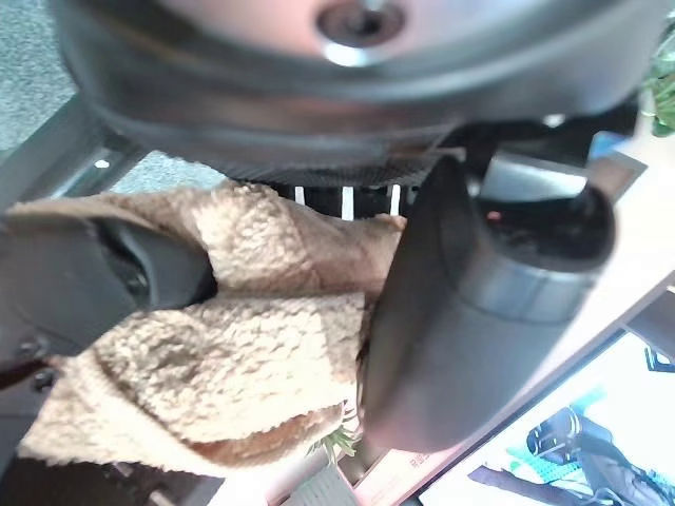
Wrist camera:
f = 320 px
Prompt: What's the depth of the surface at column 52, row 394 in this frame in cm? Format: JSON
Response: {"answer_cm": 8.0}

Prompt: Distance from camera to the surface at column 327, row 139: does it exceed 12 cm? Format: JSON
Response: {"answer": false}

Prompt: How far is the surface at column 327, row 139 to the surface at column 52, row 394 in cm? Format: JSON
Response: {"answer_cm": 9.2}

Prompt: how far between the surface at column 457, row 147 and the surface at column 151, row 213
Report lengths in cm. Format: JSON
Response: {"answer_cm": 7.7}

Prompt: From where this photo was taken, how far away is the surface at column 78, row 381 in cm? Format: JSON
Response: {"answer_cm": 7.9}

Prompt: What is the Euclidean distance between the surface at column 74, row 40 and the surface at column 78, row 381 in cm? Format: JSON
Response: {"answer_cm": 7.5}

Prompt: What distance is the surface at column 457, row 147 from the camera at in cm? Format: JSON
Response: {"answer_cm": 6.1}

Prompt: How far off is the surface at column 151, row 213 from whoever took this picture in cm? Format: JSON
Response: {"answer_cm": 8.4}

